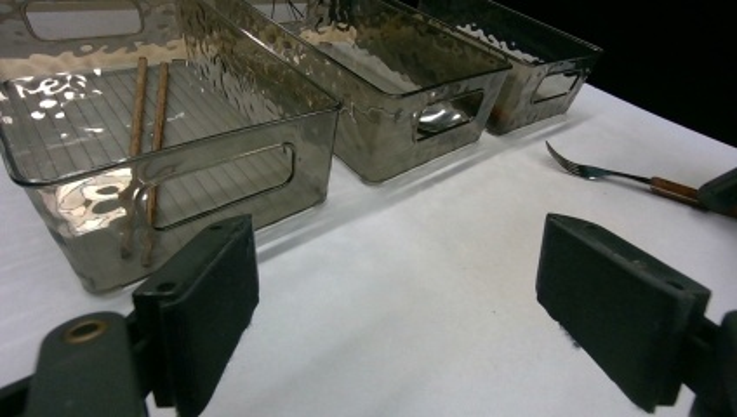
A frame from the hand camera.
Prompt: Which of these is closer to the viewer: the point at (400, 198) or the point at (567, 284)?
Response: the point at (567, 284)

Prompt: Which of these is closer to the viewer: the point at (132, 244) or the point at (332, 80)?
Response: the point at (132, 244)

Prompt: Which of these is closer to the viewer: the point at (374, 348) or the point at (557, 129)?
Response: the point at (374, 348)

